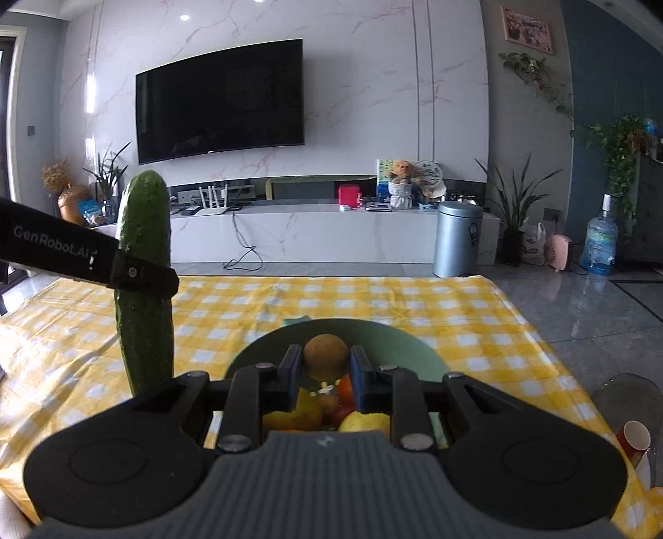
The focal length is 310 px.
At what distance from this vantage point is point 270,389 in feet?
0.30

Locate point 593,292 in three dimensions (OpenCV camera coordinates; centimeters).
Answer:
(165.9, 8.5, 140.1)

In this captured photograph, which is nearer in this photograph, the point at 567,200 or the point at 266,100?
the point at 266,100

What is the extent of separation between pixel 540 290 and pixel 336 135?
1.54 m

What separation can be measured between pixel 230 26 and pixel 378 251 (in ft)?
6.02

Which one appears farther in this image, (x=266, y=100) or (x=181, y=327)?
(x=266, y=100)

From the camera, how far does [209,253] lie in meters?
1.88

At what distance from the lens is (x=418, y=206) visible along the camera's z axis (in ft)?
6.04

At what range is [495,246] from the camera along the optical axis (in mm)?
1733

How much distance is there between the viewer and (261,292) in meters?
0.59

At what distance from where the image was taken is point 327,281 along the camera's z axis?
627 millimetres

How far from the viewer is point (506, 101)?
1595mm

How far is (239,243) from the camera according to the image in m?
1.84

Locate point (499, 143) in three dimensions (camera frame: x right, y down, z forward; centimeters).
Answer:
(116.4, -91.7, 171.9)

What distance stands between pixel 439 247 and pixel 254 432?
1.69 m

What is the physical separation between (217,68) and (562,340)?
7.865ft

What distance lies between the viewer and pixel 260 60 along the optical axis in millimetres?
1525

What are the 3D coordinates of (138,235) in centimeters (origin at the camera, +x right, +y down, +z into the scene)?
(-10.9, -2.5, 15.5)

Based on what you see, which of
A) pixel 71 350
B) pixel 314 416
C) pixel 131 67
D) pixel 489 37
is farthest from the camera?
pixel 131 67

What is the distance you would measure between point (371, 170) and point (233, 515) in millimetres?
1999

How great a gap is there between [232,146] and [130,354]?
75.13 inches

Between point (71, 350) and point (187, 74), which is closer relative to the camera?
point (71, 350)

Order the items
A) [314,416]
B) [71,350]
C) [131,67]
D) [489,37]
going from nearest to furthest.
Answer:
[314,416], [71,350], [489,37], [131,67]
